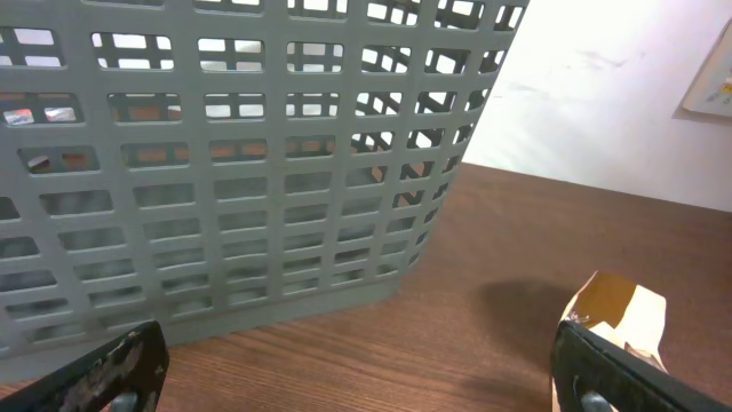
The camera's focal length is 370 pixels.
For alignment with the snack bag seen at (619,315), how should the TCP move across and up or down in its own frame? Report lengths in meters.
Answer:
Right by 0.213 m, down by 0.140 m
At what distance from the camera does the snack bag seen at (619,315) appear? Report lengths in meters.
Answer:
0.307 m
